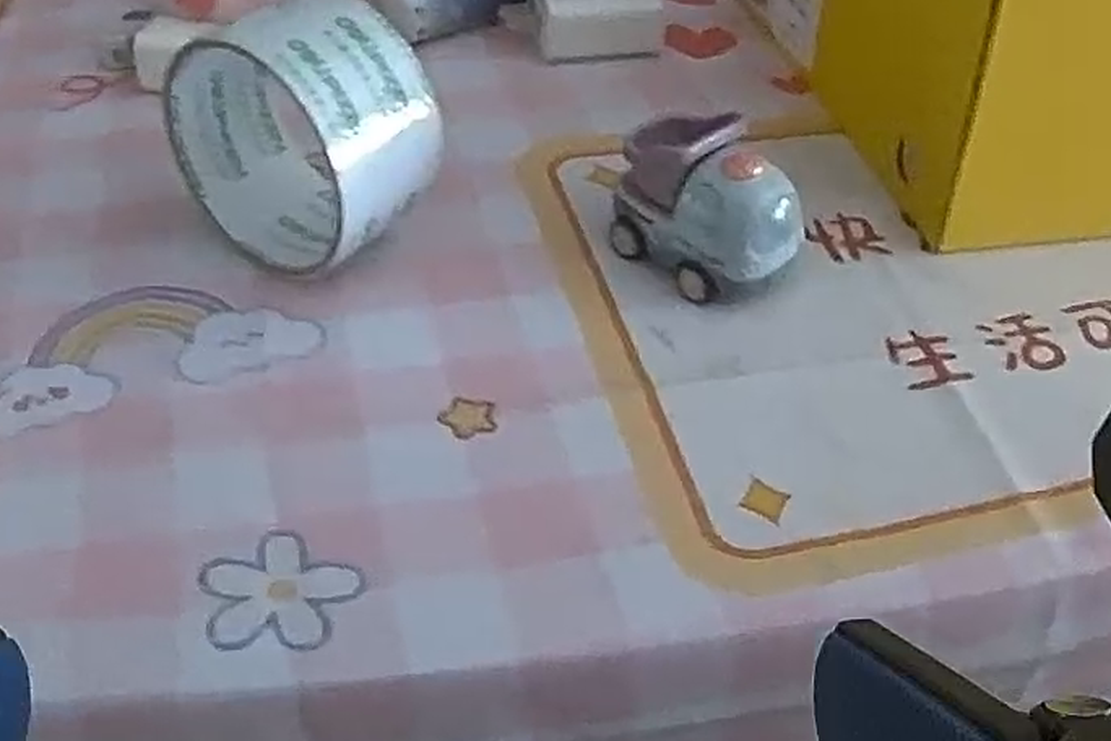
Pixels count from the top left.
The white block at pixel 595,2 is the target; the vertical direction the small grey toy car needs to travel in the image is up.
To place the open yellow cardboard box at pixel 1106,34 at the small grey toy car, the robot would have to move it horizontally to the left in the image.
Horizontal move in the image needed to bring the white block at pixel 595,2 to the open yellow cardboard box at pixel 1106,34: right.
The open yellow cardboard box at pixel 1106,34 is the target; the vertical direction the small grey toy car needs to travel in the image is up.
